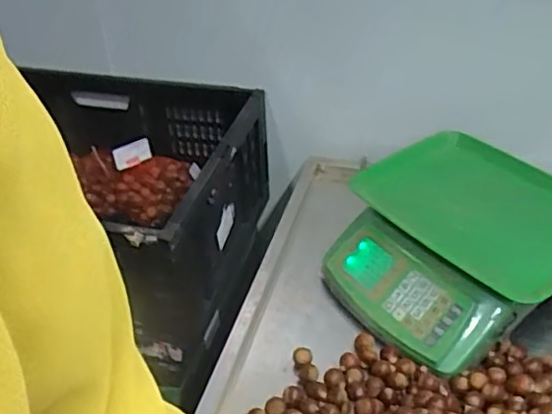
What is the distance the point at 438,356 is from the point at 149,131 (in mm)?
625

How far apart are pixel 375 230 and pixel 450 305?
139 mm

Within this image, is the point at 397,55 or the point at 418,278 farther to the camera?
the point at 397,55

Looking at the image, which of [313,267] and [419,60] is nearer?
[313,267]

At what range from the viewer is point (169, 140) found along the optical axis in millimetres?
1059

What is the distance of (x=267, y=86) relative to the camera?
3.393 feet

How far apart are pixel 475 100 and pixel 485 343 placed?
673 millimetres

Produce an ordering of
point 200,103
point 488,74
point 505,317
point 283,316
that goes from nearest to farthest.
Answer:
point 505,317
point 283,316
point 200,103
point 488,74

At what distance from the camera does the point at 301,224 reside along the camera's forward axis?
3.179 feet

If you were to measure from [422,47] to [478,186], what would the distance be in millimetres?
406

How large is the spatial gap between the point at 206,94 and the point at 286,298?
37.3 centimetres

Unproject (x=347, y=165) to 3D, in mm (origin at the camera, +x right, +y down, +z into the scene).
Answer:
(116, -68, 992)

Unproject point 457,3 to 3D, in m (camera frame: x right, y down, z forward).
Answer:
(0.279, -0.312, 0.926)

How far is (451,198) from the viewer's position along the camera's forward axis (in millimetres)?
802

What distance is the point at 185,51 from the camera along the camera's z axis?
1.064 meters

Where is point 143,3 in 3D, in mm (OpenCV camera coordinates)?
(-229, -352, 1068)

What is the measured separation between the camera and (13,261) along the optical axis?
0.203 meters

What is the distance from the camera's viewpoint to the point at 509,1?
859 millimetres

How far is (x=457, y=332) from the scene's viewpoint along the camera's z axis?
0.667 meters

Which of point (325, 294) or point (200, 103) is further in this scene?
point (200, 103)

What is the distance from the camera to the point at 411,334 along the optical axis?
0.694m

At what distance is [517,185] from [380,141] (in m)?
0.632

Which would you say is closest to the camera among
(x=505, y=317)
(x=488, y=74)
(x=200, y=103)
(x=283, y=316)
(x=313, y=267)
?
(x=505, y=317)
